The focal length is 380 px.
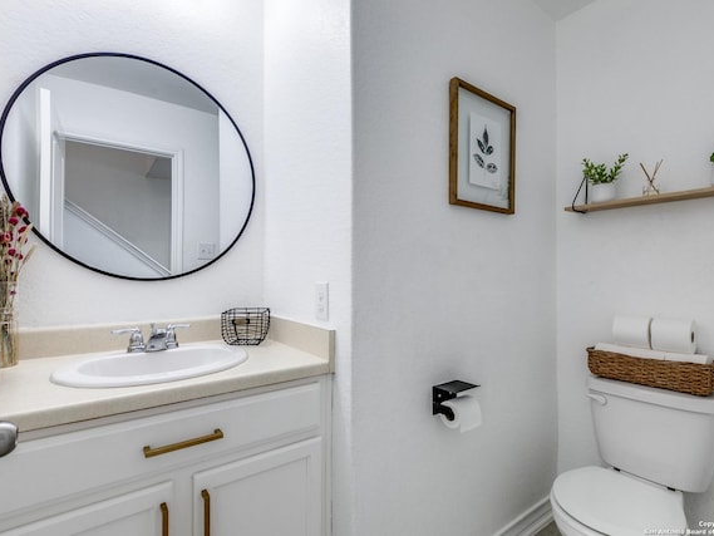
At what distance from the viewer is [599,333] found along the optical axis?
5.75ft

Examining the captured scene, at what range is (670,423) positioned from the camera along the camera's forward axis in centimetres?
138

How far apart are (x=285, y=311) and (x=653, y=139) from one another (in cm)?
167

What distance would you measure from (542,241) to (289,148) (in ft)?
4.08

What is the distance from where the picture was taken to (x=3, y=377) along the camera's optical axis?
100cm

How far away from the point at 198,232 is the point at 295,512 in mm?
1050

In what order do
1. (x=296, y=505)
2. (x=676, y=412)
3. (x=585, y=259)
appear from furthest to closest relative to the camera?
(x=585, y=259) → (x=676, y=412) → (x=296, y=505)

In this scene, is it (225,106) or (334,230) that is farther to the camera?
(225,106)

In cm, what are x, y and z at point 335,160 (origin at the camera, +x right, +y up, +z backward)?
(-7, 34, -121)

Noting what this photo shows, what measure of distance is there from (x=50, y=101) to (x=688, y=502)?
9.00 feet

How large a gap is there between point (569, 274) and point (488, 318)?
1.97 feet

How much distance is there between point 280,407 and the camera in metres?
1.09

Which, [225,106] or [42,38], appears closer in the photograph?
[42,38]

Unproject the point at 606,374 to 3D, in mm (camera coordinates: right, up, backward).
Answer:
(1003, -429, -1546)

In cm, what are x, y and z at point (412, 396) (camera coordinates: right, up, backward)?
(19, -43, -128)

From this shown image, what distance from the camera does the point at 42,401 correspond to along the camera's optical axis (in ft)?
2.71

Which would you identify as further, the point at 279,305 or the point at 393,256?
the point at 279,305

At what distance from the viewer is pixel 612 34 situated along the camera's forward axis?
1728mm

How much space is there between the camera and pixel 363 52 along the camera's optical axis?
3.83 feet

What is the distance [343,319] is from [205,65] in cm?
118

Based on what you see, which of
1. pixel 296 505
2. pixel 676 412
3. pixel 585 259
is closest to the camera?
pixel 296 505

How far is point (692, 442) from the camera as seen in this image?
1.34m

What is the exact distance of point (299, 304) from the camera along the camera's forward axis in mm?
1388
